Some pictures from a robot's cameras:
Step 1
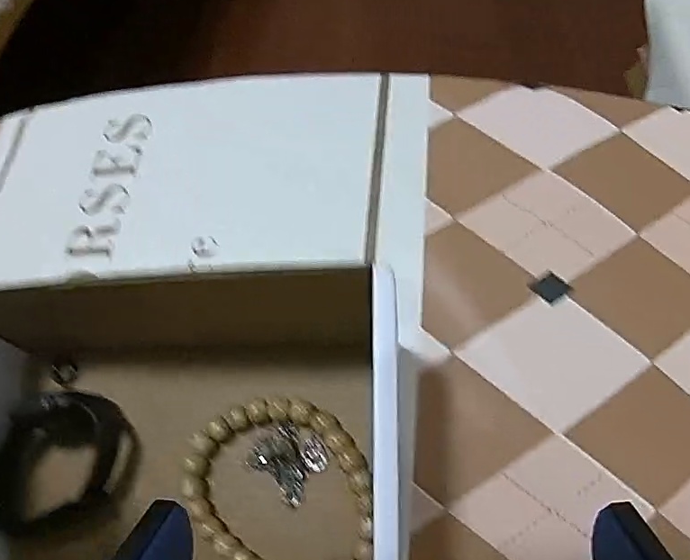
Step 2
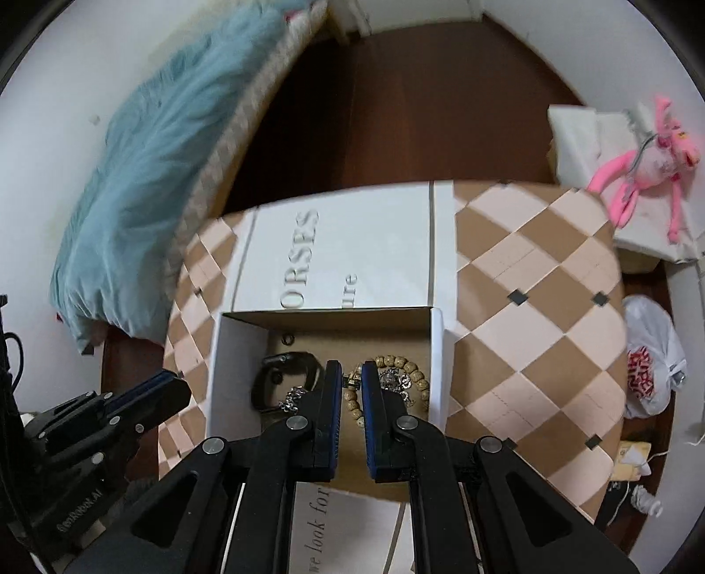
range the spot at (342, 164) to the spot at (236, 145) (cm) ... 47
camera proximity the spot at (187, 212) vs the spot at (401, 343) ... spot at (401, 343)
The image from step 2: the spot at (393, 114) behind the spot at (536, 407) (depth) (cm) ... 74
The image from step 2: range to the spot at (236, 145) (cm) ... 53
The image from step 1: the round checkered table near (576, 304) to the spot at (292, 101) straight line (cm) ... 17
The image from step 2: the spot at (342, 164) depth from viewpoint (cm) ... 91
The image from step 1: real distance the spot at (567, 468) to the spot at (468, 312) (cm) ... 7
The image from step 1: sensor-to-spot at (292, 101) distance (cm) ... 28
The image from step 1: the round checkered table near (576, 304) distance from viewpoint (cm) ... 21
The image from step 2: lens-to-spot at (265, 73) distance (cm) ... 60
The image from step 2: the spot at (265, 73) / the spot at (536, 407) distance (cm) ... 99
